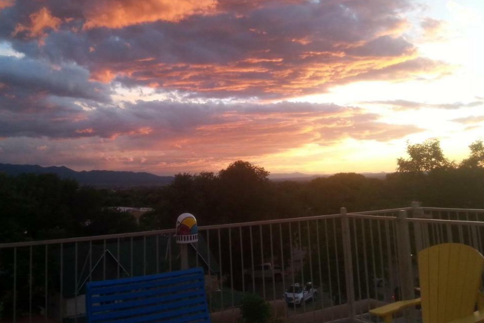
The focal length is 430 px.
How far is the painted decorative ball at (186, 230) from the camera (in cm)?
415.2
